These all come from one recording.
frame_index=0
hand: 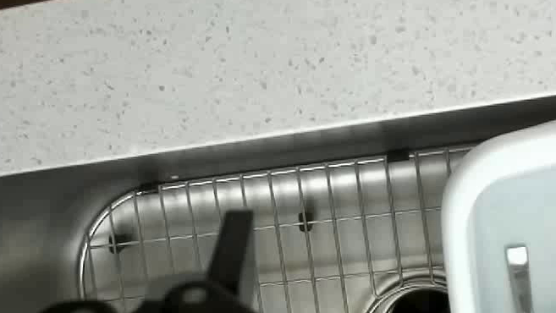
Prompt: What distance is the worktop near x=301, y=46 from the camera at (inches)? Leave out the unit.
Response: 13.8

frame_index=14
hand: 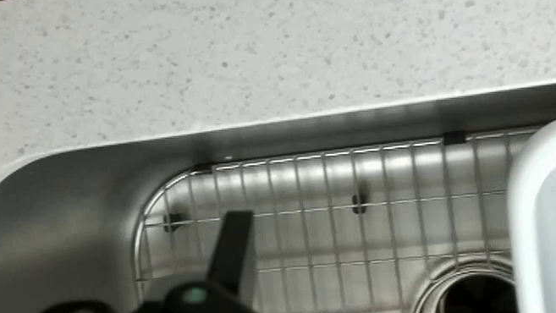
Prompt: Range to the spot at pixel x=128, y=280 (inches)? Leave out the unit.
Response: 24.7

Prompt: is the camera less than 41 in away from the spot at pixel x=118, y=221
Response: Yes

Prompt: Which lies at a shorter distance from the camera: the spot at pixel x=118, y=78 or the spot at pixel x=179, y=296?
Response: spot at pixel x=179, y=296

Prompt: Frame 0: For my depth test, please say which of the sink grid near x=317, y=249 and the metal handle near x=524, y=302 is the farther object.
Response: sink grid

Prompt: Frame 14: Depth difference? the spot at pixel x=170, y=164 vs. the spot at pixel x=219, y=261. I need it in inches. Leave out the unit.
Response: 18.4

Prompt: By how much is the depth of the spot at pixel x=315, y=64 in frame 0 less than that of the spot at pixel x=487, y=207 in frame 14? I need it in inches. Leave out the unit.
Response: 7.6

